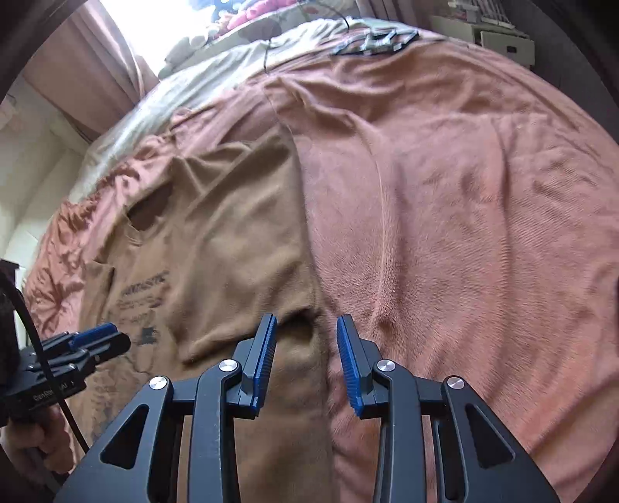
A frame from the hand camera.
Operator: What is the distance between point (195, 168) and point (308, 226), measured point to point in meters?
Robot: 0.205
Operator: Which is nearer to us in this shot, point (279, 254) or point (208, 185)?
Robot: point (279, 254)
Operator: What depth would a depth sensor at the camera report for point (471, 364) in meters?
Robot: 0.097
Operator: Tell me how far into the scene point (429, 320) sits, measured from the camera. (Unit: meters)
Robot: 0.120
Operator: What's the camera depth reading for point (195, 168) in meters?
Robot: 0.286
